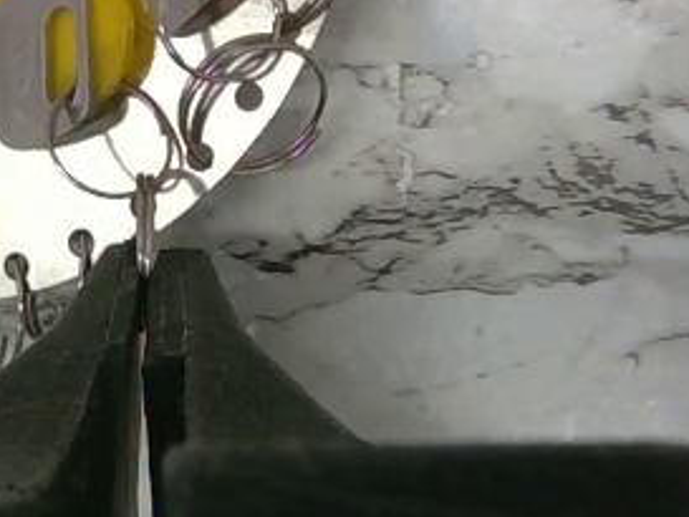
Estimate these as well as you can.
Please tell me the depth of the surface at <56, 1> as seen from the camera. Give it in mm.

Its depth is about 142 mm.

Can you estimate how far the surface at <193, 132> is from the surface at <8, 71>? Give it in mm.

Straight line: 30 mm.

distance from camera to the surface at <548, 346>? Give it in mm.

I'd estimate 166 mm.

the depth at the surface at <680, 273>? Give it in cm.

Somewhere near 16.3 cm.

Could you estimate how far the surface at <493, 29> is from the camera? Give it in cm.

About 15.6 cm from the camera.

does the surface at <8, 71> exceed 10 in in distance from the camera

no

